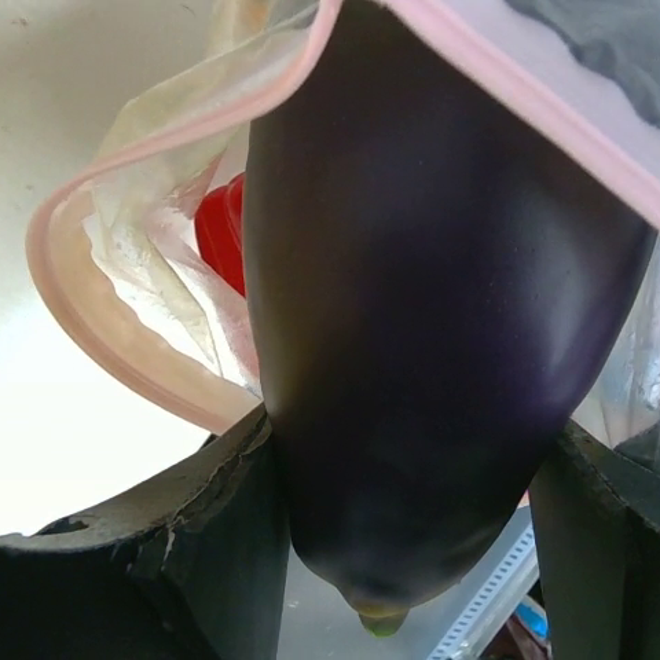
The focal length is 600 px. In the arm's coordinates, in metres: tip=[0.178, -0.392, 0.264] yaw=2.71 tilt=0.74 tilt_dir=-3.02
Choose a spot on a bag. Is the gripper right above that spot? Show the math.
Bag: pixel (586, 62)
Where the gripper would land: (140, 198)
Gap right in the picture ≈ -0.004 m
Gap up in the picture ≈ 0.084 m
Picture right, in the arm's axes = (cos(yaw), sin(yaw)) = (cos(2.71), sin(2.71)) = (-0.908, 0.418)
Picture up, in the arm's axes = (-sin(yaw), cos(yaw)) = (-0.418, -0.908)
Move = gap right * picture right + gap up * picture up = -0.004 * (-0.908, 0.418) + 0.084 * (-0.418, -0.908) = (-0.031, -0.078) m
Target = tip + move = (0.178, -0.392) + (-0.031, -0.078) = (0.147, -0.470) m
Distance to move = sqrt((-0.031)^2 + (-0.078)^2) = 0.084 m
Lined up (within 0.02 m)? 0.084 >= 0.02, so no
